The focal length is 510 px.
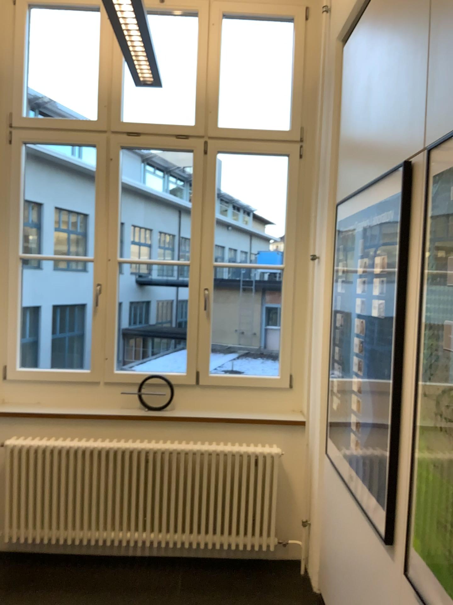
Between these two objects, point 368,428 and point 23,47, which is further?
point 23,47

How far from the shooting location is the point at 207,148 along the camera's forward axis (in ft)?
10.7

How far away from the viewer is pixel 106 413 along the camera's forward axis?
3.17 metres

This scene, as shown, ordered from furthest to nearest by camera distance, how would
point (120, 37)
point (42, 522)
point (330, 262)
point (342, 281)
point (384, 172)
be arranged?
1. point (42, 522)
2. point (330, 262)
3. point (342, 281)
4. point (120, 37)
5. point (384, 172)

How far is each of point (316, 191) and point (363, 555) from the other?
76.6 inches

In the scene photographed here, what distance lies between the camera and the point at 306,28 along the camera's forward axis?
320 cm

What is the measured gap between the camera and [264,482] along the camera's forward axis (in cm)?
301

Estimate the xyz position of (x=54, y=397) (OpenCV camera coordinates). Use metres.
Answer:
(-1.09, 0.64, 3.23)

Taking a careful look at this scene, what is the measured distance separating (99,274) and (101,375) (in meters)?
0.66

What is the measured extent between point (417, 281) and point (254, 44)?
10.0 ft

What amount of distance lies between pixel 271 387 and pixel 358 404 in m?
1.30

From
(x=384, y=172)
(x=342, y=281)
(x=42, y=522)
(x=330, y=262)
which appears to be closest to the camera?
(x=384, y=172)

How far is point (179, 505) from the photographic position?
303 centimetres

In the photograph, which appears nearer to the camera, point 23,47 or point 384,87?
point 384,87

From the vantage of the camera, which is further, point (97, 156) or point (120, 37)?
point (97, 156)

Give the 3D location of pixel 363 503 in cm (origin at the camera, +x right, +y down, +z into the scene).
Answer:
(54, 81, 197)

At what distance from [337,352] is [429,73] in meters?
1.29

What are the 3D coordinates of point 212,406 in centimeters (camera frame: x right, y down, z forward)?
(-8, 71, 324)

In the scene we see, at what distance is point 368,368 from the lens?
1971mm

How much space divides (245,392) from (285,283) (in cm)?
76

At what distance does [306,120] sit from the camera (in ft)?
10.5

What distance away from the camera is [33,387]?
325cm

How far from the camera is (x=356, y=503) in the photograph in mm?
2064
